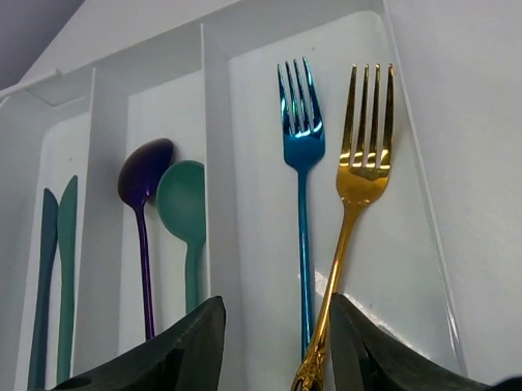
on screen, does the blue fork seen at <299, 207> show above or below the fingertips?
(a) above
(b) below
(a)
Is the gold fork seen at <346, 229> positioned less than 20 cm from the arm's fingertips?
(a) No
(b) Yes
(b)
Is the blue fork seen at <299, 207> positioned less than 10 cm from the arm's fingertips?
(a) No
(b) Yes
(b)
